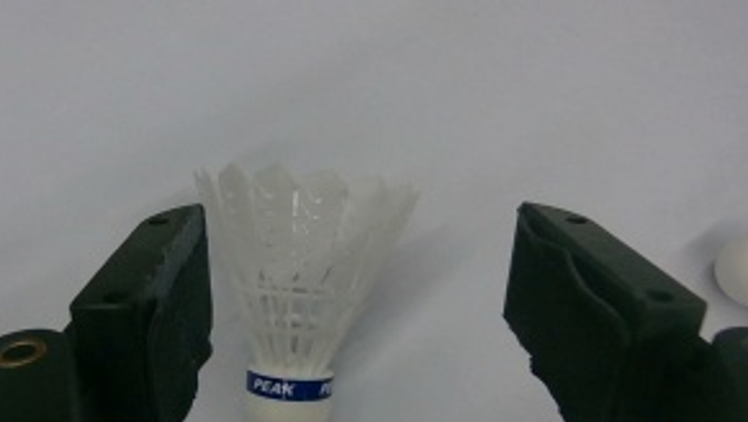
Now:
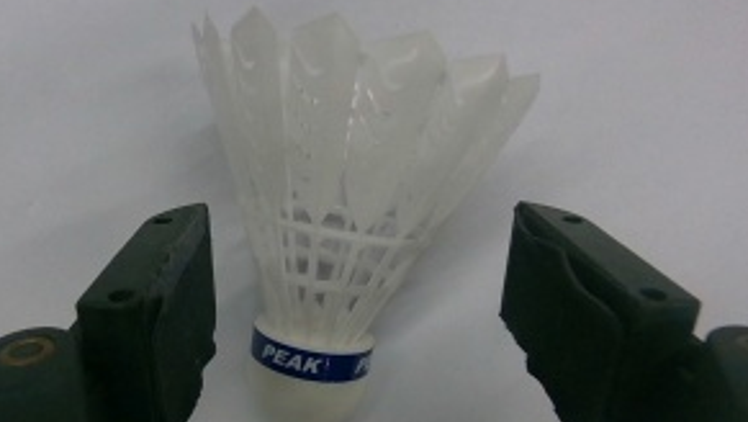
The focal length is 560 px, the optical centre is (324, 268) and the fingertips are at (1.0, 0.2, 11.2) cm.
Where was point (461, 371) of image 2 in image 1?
[408, 398]
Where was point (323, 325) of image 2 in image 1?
[295, 361]
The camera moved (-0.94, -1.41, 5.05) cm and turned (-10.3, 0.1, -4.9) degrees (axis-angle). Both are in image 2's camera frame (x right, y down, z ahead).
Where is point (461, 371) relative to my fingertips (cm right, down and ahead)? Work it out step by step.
In image 1: (408, 398)
Lens distortion: small
Corrected for the turn = (408, 398) rotated by (10.3, -0.1, 4.9) degrees = (398, 302)
Parallax in y = 302 − 371 = -69 px
Pixels from centre = 302 − 268 = 34 px
Depth = (focal length × move down − pixels from centre × move ahead) ÷ parallax = (560 × (-1.41) − 34 × 5.05) ÷ (-69) = (-789.6 − 171.7) ÷ (-69) = -961.3 ÷ (-69) = 13.9 cm
Right of the camera = (x − centre x) × depth ÷ focal length = (461 − 324) × 13.9 ÷ 560 = 3.4 cm
Down from the camera = (y − centre y) × depth ÷ focal length = (371 − 268) × 13.9 ÷ 560 = 2.6 cm
From the fingertips = (right, down, depth) − fingertips = (3.4, 2.6, 13.9) − (1.0, 0.2, 11.2) = (2.4, 2.4, 2.7) cm
If I closed now, would that point be between the fingertips? no
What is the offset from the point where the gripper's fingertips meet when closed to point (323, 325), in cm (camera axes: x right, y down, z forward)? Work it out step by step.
In image 1: (295, 361)
Lens distortion: small
Corrected for the turn = (295, 361) rotated by (10.3, -0.1, 4.9) degrees = (291, 257)
Parallax in y = 257 − 325 = -68 px
Pixels from centre = 257 − 268 = -11 px
Depth = (focal length × move down − pixels from centre × move ahead) ÷ parallax = (560 × (-1.41) − (-11) × 5.05) ÷ (-68) = (-789.6 − (-55.55)) ÷ (-68) = -734.05 ÷ (-68) = 10.8 cm
Right of the camera = (x − centre x) × depth ÷ focal length = (323 − 324) × 10.8 ÷ 560 = 0.0 cm
Down from the camera = (y − centre y) × depth ÷ focal length = (325 − 268) × 10.8 ÷ 560 = 1.1 cm
From the fingertips = (right, down, depth) − fingertips = (0.0, 1.1, 10.8) − (1.0, 0.2, 11.2) = (-1.0, 0.9, -0.4) cm
If I closed now, would that point be between the fingertips? yes
